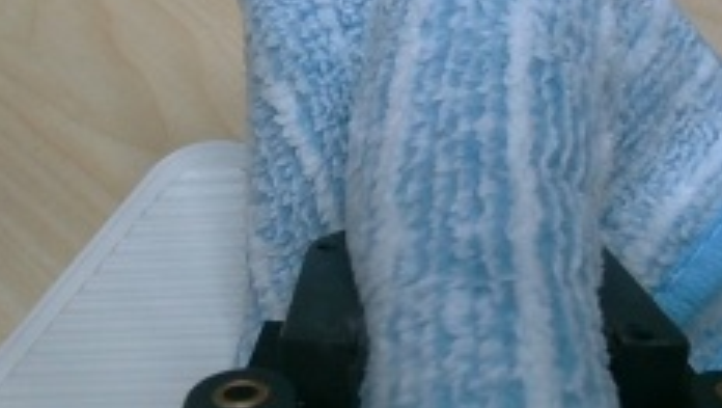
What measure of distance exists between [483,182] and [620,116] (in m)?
0.039

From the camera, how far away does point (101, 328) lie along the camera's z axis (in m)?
0.141

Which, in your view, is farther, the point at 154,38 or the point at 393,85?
the point at 154,38

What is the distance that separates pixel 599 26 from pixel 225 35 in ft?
0.392

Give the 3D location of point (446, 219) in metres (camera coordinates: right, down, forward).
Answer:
(0.009, 0.002, 0.067)

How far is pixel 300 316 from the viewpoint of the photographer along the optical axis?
0.235ft

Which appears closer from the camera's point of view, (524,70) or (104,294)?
(524,70)

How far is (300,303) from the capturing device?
74 mm

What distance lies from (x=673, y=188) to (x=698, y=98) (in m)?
0.015

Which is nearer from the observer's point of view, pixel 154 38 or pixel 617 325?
pixel 617 325

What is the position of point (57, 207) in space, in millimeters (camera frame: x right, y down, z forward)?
(-69, 1, 158)

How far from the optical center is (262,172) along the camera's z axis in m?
0.100

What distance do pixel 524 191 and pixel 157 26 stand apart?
0.147 meters

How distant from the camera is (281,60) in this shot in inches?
3.87

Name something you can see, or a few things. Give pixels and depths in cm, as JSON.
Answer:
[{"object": "bunched blue-and-white striped microfibre cloth", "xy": [496, 260], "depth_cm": 6.4}]

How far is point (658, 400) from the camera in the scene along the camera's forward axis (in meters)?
0.069

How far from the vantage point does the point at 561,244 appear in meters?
0.066

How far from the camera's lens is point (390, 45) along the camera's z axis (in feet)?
0.271
